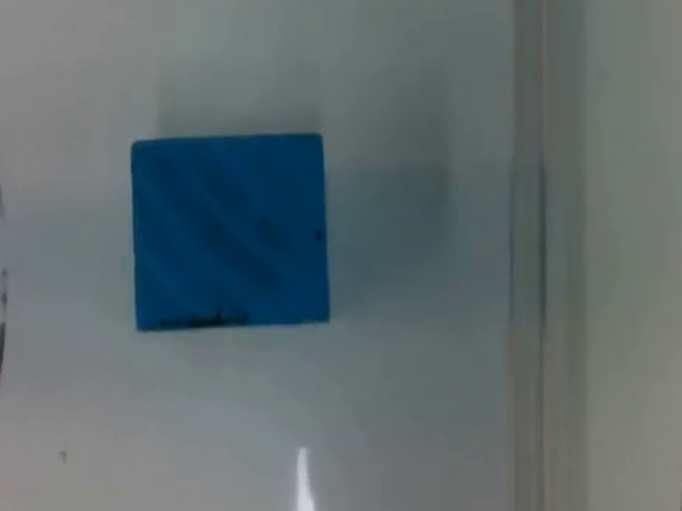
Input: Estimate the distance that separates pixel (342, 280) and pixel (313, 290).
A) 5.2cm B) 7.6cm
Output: A
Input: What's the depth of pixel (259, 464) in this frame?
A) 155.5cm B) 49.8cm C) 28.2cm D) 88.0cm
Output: C
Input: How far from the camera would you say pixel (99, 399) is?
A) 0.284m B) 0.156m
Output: A
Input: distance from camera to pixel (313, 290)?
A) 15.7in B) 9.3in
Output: B
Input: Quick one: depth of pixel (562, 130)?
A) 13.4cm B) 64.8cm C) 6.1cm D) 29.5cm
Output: D
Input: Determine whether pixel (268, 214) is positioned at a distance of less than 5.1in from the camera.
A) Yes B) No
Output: B
